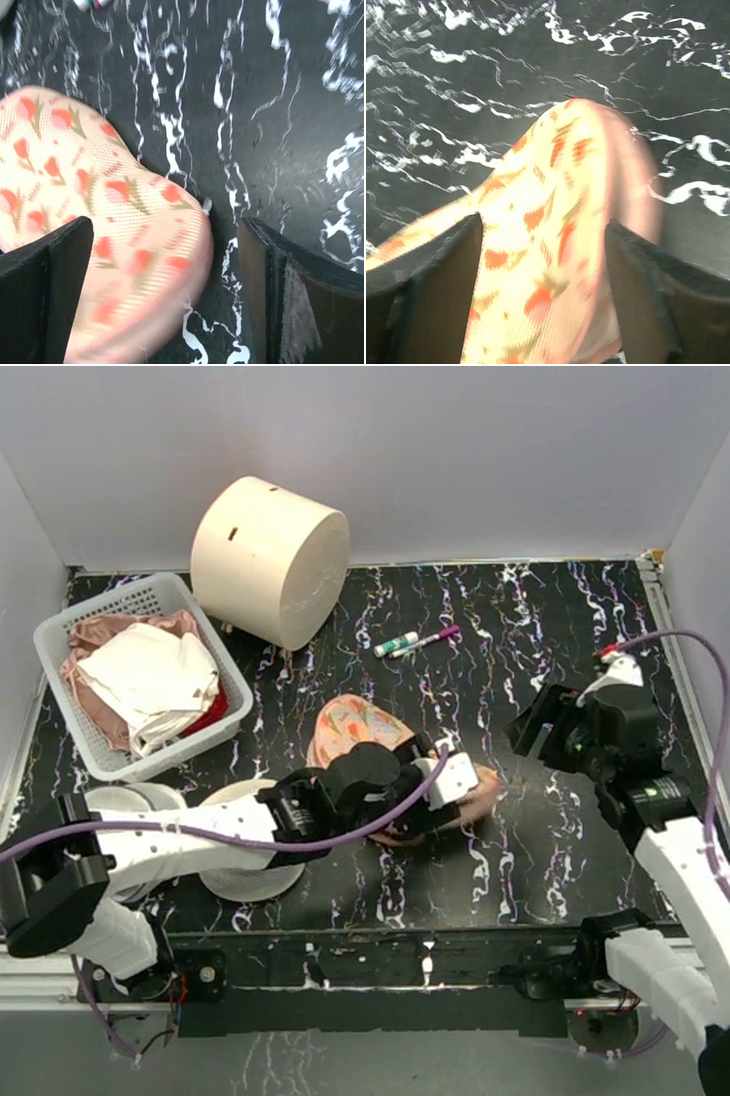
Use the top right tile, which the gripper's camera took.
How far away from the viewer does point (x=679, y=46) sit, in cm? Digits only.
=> 30.2
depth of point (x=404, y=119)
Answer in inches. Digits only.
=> 15.2
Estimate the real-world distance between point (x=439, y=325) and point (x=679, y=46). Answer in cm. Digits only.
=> 30.7
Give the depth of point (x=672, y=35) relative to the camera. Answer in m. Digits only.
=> 0.307
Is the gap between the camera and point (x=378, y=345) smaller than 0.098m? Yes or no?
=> yes
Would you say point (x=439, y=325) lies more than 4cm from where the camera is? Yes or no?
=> yes
